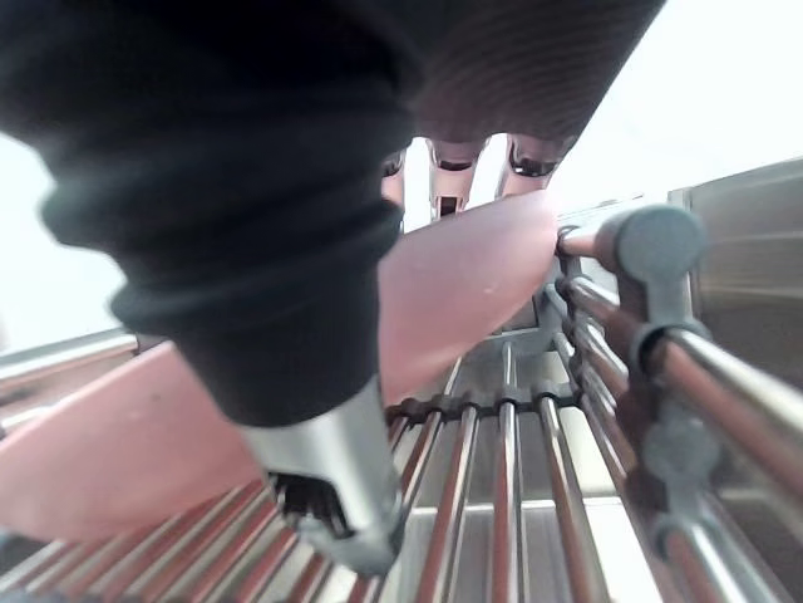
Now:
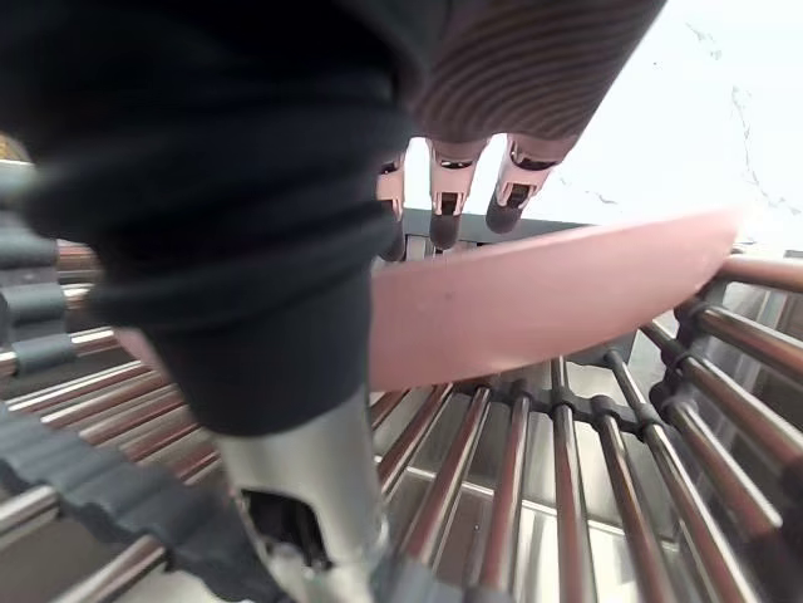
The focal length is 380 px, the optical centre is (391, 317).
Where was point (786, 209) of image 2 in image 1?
[667, 145]
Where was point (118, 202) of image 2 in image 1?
on the gripper
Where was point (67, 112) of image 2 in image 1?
on the gripper
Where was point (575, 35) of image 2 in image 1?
on the gripper
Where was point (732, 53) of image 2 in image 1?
hidden
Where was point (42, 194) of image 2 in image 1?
on the gripper
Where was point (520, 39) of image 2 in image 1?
on the gripper
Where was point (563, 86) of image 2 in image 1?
on the gripper
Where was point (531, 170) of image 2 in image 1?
on the gripper
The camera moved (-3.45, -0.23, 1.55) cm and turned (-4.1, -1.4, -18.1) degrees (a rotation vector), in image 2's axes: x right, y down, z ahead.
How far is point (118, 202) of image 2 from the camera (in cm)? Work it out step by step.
Same point in image 1: it moves with the camera, so can't triangulate
Estimated depth ≈ 4.1 cm
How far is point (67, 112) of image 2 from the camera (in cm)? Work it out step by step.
Same point in image 1: it moves with the camera, so can't triangulate
Estimated depth ≈ 3.9 cm
